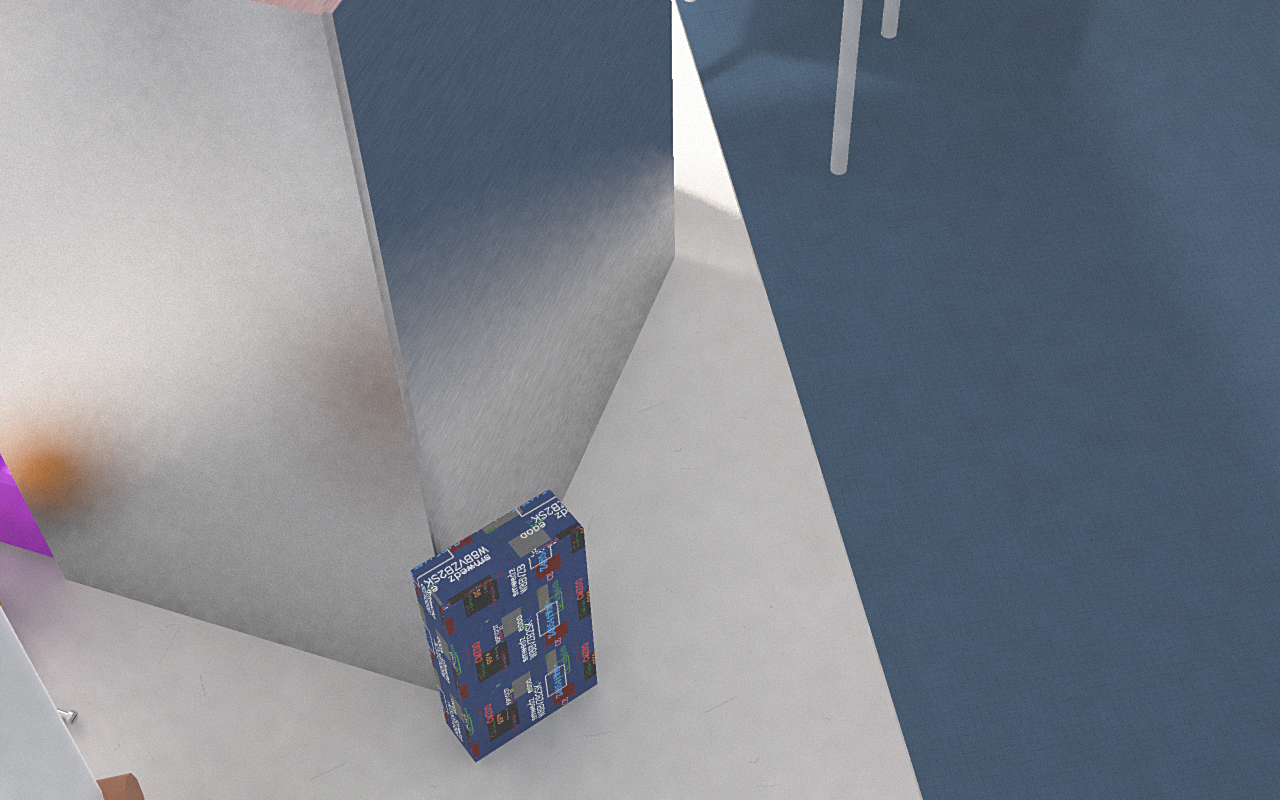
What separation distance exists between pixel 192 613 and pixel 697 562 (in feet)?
1.18

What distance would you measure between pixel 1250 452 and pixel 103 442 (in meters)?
1.85

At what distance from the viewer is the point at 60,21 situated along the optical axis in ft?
2.50

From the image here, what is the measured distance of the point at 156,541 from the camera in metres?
1.12

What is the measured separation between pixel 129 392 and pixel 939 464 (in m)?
1.63

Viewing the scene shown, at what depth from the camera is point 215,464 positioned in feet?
3.33

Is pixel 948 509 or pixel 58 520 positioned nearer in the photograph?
pixel 58 520

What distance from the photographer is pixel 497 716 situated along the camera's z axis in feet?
3.58

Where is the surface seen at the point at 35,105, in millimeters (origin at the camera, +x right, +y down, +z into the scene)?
(-293, -143, 813)

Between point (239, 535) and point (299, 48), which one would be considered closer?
point (299, 48)

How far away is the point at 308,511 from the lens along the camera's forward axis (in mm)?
1021

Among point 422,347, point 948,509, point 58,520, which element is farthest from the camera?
point 948,509

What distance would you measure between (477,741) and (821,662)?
0.795 ft

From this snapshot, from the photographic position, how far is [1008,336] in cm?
259.4

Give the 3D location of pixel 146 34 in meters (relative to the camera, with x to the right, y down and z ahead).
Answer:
(-0.220, -0.163, 0.748)

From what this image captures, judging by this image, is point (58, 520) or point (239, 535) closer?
point (239, 535)

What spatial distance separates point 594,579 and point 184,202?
0.48 meters

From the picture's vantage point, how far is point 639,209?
1.26m

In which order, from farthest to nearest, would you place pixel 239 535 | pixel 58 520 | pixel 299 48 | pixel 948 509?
pixel 948 509 → pixel 58 520 → pixel 239 535 → pixel 299 48

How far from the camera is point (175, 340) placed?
0.93 m

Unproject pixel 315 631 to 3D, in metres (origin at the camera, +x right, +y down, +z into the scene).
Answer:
(-0.221, 0.157, 1.142)

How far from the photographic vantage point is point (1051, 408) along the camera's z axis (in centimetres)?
250.0

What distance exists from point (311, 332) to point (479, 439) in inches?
6.94
